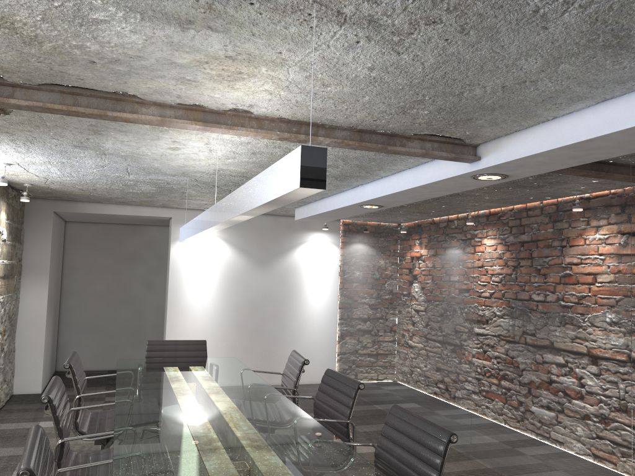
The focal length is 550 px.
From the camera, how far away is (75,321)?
743 centimetres

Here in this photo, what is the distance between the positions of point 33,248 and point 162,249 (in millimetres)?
2012

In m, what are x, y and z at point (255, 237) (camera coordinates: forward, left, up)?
(6.93, 0.78, 0.01)

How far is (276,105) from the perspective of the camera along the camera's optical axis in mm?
2444

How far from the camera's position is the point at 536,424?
374 centimetres

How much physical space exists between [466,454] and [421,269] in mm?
1687

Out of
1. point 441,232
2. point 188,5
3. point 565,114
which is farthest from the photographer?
point 441,232

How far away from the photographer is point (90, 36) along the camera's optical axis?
5.84ft

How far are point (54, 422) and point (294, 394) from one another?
1599 mm

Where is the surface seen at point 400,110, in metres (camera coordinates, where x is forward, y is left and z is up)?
(2.45, -0.37, 0.57)

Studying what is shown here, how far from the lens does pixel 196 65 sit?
2007 millimetres

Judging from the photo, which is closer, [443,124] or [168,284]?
[443,124]

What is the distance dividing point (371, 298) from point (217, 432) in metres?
4.05

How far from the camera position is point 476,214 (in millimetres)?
4506

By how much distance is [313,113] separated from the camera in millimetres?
2553

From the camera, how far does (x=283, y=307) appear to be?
23.0 ft

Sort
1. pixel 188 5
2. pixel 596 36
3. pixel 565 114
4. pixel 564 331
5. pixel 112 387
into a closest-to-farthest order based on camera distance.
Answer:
pixel 188 5, pixel 596 36, pixel 565 114, pixel 564 331, pixel 112 387

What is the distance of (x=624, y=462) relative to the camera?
308 centimetres

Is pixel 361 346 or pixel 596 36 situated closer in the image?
pixel 596 36

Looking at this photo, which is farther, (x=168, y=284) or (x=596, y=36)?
(x=168, y=284)

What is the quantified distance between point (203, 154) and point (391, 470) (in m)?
2.22

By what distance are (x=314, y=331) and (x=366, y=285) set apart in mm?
1120

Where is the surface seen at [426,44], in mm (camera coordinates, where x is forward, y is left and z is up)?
(1759, -350, 618)
